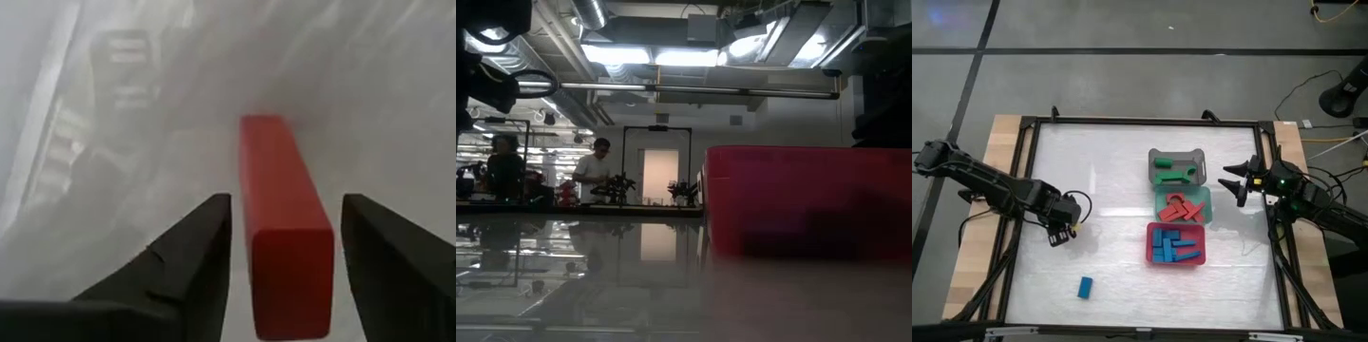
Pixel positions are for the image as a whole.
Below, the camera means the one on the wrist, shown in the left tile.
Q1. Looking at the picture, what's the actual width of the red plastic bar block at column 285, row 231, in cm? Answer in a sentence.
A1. From the image, the width of the red plastic bar block at column 285, row 231 is estimated at 1.6 centimeters.

